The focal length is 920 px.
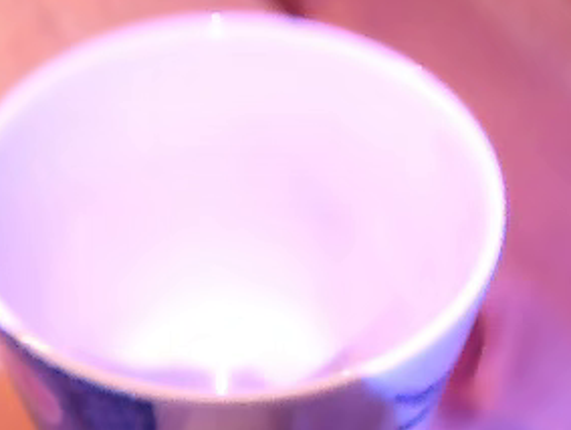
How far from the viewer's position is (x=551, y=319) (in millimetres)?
235

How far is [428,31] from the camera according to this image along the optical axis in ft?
0.907

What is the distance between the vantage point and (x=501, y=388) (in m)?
0.225

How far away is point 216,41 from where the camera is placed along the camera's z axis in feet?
0.560

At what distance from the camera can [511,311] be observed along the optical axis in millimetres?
235

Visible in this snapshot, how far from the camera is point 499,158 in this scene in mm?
258

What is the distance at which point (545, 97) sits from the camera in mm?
267

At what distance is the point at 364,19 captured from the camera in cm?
27.7

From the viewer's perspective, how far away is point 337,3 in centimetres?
28.0
